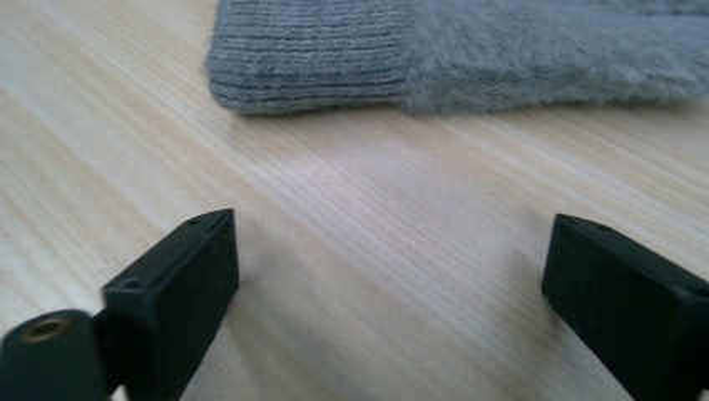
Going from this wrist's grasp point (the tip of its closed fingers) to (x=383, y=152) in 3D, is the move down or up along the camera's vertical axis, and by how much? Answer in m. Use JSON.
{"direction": "up", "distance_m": 0.023}

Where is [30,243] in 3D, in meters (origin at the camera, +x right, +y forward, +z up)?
(-0.098, 0.109, -0.013)

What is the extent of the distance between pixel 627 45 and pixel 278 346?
0.474 ft

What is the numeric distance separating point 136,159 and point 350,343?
0.304ft

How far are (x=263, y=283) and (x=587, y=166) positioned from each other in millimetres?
111

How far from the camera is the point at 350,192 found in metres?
0.117

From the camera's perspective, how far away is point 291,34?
0.365 ft

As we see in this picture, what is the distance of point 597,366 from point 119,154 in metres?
0.158

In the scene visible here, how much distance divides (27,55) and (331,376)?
6.65 inches

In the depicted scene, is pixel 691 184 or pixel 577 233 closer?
pixel 577 233

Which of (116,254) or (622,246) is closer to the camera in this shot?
(622,246)

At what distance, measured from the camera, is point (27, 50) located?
0.474 ft

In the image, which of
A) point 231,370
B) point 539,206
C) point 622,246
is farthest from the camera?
point 539,206

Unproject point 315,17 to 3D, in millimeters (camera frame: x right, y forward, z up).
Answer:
(-12, 113, 57)

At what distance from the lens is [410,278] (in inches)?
4.14

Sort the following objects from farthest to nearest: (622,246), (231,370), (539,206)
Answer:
1. (539,206)
2. (231,370)
3. (622,246)

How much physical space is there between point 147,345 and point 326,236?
6.0 centimetres

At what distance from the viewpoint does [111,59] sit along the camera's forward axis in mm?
142

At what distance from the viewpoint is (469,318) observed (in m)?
0.100

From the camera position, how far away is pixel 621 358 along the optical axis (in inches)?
2.55

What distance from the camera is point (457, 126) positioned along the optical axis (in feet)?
0.420

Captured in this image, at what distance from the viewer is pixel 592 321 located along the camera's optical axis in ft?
0.235

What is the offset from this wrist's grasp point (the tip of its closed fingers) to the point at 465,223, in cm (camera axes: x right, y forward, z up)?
(2.6, 0.0, -0.1)

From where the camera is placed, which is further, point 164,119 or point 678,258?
point 164,119

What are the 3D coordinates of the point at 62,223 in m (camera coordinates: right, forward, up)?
(-0.090, 0.112, -0.007)

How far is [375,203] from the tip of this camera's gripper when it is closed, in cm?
0.7

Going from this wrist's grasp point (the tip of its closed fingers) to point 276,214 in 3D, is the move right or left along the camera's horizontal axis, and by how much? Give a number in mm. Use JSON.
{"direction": "left", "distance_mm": 33}
